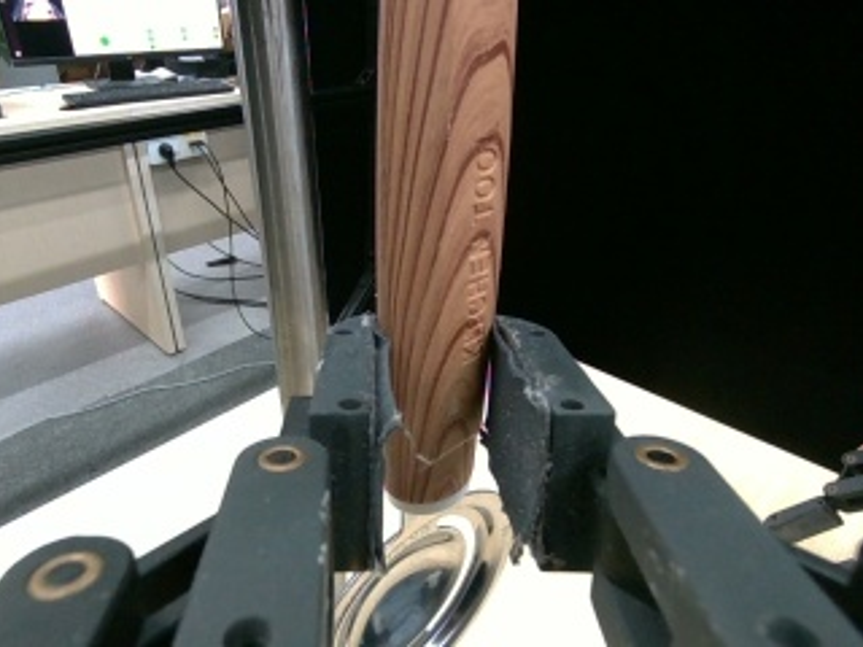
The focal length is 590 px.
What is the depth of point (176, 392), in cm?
167.7
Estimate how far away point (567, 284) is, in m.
0.930
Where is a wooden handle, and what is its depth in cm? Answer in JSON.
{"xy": [446, 74], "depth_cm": 8.3}
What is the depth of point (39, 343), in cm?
188.8
